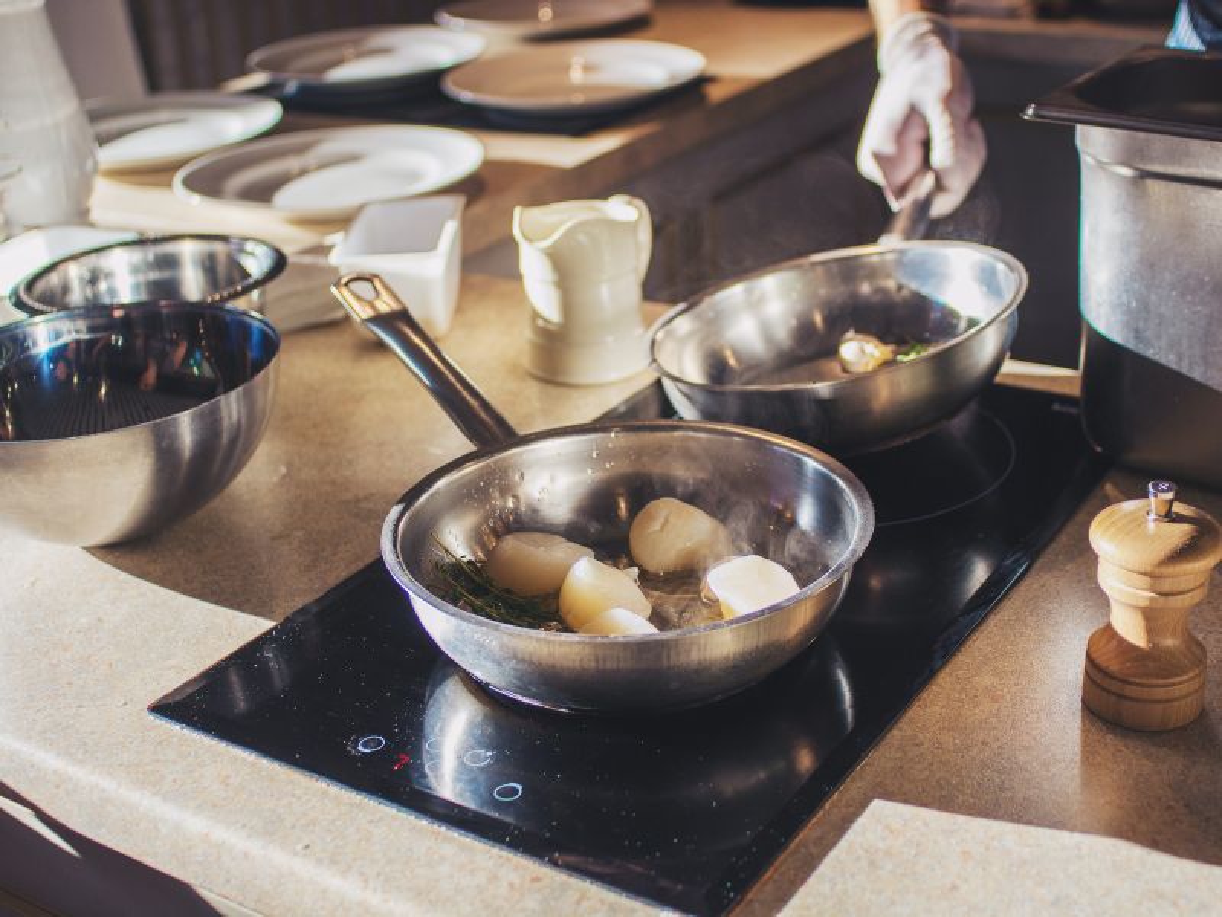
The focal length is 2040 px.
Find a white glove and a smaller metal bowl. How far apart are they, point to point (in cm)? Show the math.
White glove: at (921, 113), depth ~ 146.9 cm
Smaller metal bowl: at (153, 272), depth ~ 141.3 cm
Offset across the image ~ 55.3 cm
Depth offset = 146.9 - 141.3 = 5.6 cm
Total distance = sqrt(offset across the image**2 + depth offset**2) = sqrt(55.3**2 + 5.6**2) = 55.6 cm
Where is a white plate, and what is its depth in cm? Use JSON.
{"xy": [332, 168], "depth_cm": 175.8}
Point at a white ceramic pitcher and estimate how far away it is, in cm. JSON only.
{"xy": [584, 288], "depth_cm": 134.3}
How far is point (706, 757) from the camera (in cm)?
99.1
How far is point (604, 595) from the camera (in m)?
1.04
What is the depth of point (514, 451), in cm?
112.4
